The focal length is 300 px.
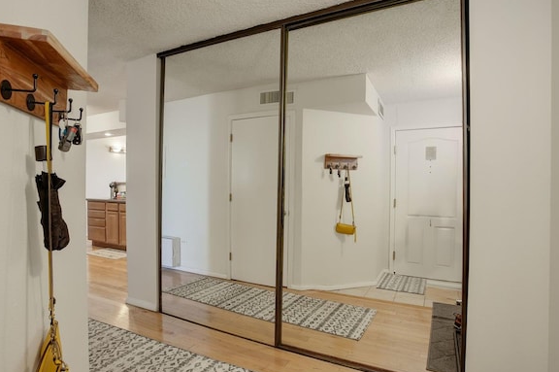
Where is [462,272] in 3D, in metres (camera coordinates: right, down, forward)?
(1.08, 0.51, 1.80)

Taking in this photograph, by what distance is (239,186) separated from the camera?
3435mm

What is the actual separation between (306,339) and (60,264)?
185 cm

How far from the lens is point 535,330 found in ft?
5.20

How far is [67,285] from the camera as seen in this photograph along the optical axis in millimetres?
1252

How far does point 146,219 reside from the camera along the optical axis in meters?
2.89

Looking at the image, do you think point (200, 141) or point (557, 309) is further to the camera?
point (200, 141)

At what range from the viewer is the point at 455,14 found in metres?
2.09

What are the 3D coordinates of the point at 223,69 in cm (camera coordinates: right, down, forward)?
(-59, -123, 314)

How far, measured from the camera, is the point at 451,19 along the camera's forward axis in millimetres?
2142

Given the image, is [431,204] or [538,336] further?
[431,204]

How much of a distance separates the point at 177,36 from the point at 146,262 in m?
2.14

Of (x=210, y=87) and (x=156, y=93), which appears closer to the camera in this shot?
(x=156, y=93)

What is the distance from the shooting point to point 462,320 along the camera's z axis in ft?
5.91

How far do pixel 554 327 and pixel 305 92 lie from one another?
8.54ft

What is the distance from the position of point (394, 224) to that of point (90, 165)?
6.58m

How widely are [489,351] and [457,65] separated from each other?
1817 mm

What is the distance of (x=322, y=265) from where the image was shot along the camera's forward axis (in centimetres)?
327

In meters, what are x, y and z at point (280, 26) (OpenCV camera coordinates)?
(0.01, -1.24, 2.33)

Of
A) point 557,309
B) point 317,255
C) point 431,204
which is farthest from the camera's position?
point 317,255

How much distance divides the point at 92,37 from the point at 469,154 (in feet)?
10.0

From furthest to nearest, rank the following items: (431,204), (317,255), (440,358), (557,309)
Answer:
1. (317,255)
2. (431,204)
3. (440,358)
4. (557,309)

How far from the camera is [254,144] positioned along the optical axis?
132 inches
